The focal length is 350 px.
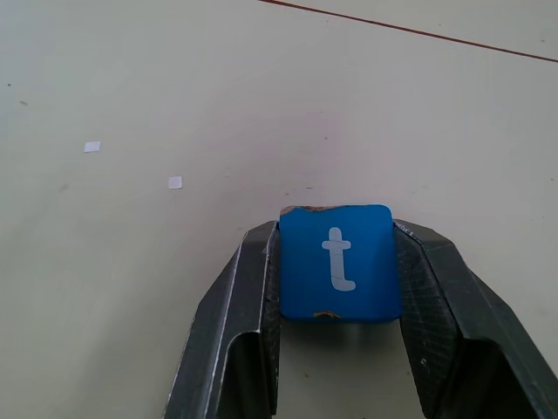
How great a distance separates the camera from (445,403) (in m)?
0.064

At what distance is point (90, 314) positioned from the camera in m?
0.090

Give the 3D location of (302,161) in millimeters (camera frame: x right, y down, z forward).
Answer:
(9, -15, 113)

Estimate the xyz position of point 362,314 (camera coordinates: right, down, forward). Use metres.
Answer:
(0.022, 0.026, 0.086)

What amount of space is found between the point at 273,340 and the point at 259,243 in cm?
2.3

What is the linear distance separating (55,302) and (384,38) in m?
0.151

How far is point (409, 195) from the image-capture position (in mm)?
106

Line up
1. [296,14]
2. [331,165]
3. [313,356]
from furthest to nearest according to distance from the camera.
[296,14], [331,165], [313,356]

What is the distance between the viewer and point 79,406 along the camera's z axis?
3.13 inches

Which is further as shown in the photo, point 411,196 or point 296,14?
point 296,14

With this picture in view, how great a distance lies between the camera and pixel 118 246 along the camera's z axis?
10.0cm

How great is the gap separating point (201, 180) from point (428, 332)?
0.076 metres

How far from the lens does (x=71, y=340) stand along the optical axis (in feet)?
0.292

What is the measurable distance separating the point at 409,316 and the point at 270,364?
0.035m

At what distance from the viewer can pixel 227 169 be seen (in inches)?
4.39

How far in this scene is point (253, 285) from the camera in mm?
69

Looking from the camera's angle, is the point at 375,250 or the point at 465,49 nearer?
the point at 375,250

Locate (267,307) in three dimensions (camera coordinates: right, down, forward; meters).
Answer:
(-0.002, 0.019, 0.067)

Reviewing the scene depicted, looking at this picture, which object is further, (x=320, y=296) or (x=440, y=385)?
(x=320, y=296)

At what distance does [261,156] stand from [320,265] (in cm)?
4.2

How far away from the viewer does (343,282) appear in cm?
9.1

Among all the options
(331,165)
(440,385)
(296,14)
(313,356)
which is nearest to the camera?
(440,385)

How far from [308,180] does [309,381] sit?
58 mm
